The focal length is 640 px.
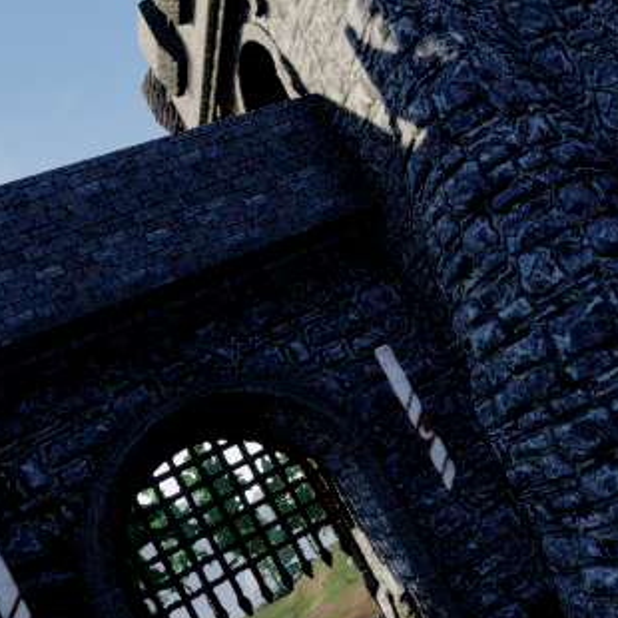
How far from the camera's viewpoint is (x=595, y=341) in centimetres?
861

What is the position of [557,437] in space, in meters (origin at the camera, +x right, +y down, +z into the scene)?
(3.71, 1.92, 8.98)

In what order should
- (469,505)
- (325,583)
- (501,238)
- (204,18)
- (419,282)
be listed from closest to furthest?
1. (501,238)
2. (469,505)
3. (419,282)
4. (204,18)
5. (325,583)

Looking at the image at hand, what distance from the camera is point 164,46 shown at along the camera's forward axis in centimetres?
1800

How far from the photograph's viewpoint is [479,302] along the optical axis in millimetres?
10052

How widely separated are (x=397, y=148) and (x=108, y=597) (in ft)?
28.7

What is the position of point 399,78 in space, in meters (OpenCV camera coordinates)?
(1.53, -3.59, 10.90)

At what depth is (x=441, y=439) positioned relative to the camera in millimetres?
11954

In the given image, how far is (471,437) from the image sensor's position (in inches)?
476

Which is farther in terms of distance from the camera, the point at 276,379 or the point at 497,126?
the point at 276,379

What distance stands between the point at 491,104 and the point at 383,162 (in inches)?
103

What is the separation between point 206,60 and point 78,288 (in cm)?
807

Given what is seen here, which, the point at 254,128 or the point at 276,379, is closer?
the point at 276,379

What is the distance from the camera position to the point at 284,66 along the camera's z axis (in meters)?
14.1

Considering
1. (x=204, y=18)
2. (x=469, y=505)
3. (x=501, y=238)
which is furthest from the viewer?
(x=204, y=18)

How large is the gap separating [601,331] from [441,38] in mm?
5199

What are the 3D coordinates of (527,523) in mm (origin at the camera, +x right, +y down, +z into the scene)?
(4320, 4226, 11697)

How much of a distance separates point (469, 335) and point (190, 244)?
5119mm

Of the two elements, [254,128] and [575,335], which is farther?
[254,128]

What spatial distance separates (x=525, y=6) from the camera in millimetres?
11579

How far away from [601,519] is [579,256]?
3849 millimetres

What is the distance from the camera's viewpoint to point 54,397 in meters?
10.8

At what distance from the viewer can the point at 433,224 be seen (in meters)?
10.9
